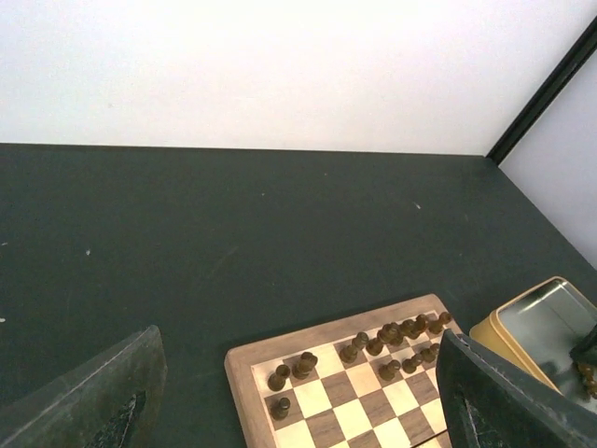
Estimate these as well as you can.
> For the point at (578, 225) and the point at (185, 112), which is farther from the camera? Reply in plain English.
That's the point at (578, 225).
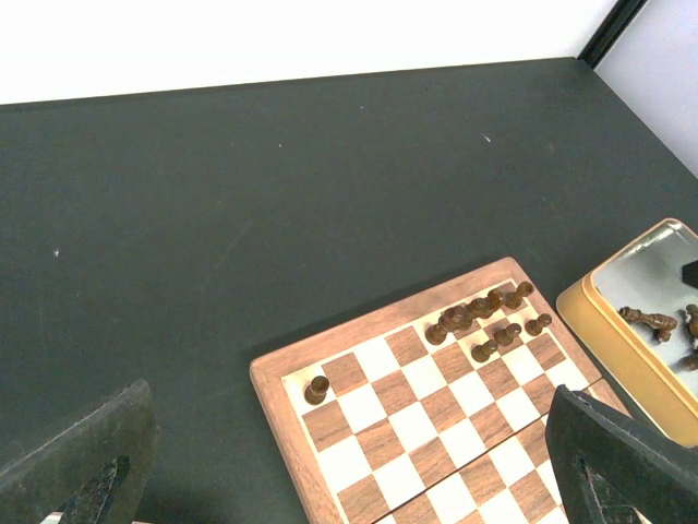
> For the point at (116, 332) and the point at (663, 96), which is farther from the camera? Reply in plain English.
That's the point at (663, 96).
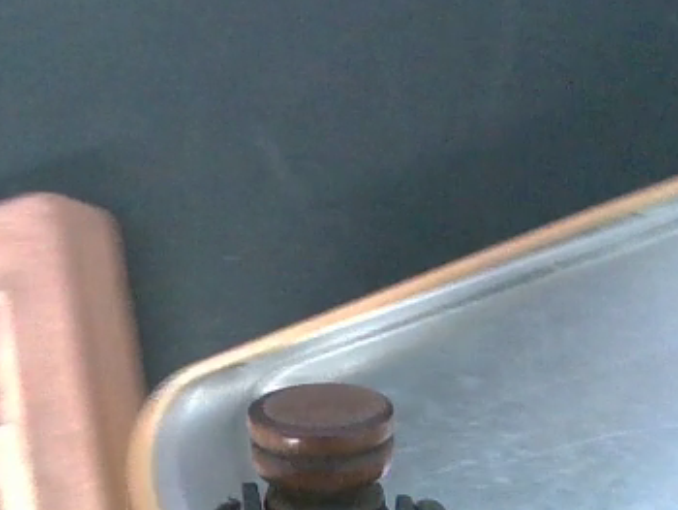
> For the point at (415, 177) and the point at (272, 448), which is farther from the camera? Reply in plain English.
That's the point at (415, 177).
